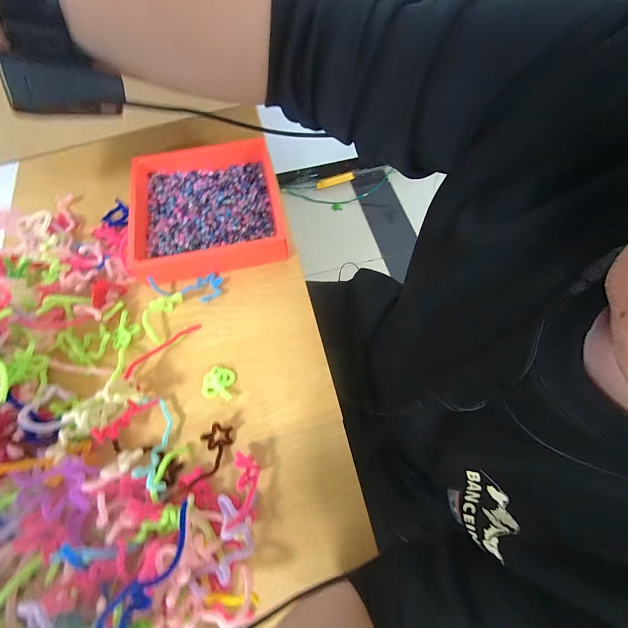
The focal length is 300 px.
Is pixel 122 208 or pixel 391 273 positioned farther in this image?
pixel 391 273

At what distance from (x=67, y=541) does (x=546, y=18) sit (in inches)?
23.66

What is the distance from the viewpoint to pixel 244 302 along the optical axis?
1.545 feet

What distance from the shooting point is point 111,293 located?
46.5 centimetres

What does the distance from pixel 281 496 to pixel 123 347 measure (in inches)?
11.87

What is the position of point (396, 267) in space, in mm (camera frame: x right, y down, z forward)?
(416, -237, 1500)

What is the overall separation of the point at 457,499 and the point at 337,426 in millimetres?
163

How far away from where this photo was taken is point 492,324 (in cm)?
23.4

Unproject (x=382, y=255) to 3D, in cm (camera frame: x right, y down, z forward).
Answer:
(34.8, -29.7, 150.0)

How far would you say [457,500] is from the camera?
259mm

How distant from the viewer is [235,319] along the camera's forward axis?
459 millimetres

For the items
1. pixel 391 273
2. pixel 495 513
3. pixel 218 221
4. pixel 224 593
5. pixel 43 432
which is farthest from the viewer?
pixel 391 273

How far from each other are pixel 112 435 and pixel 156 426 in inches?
1.96

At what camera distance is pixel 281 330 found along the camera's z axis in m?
0.449

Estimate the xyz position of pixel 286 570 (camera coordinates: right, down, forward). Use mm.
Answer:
(-31, 292, 338)

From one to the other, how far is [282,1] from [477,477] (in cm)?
41.7

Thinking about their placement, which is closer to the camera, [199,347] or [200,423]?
[200,423]

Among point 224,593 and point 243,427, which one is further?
point 243,427

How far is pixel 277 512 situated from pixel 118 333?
33.6 centimetres

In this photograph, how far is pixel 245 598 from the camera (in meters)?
0.292

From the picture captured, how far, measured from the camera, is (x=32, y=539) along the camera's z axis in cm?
29.7

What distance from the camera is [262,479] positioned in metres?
0.373

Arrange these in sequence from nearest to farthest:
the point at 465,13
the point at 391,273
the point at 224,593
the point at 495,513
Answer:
1. the point at 465,13
2. the point at 495,513
3. the point at 224,593
4. the point at 391,273
